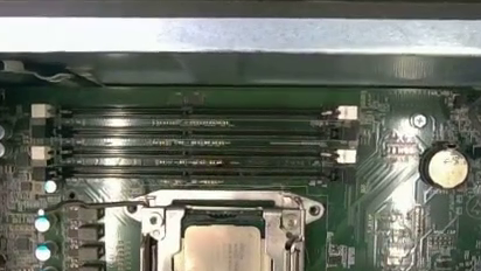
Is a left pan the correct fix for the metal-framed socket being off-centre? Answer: yes
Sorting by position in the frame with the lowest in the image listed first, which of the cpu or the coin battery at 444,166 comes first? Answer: the cpu
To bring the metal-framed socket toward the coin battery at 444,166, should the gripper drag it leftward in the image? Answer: no
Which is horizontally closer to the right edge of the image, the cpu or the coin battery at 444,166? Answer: the coin battery
